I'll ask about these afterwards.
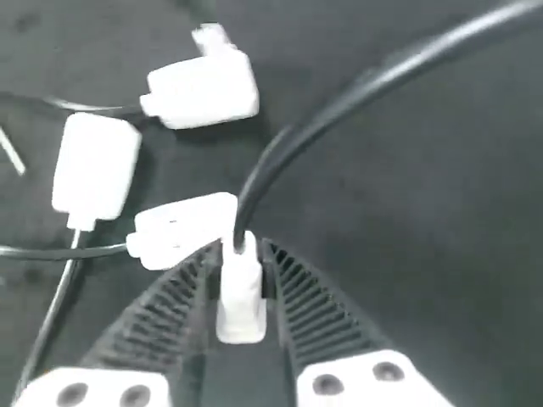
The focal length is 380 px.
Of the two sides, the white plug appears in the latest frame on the left.
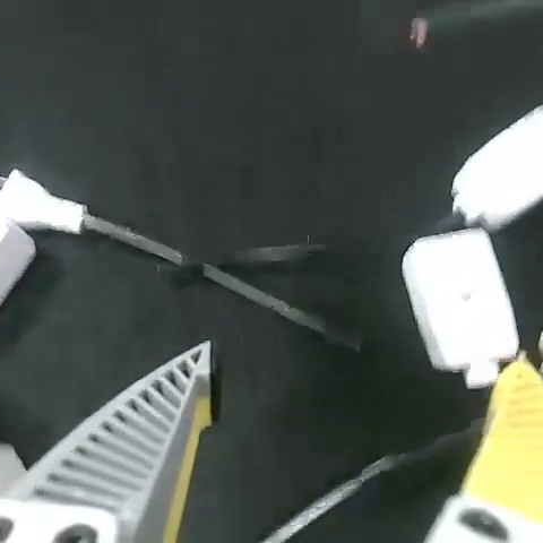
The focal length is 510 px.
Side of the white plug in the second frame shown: right.
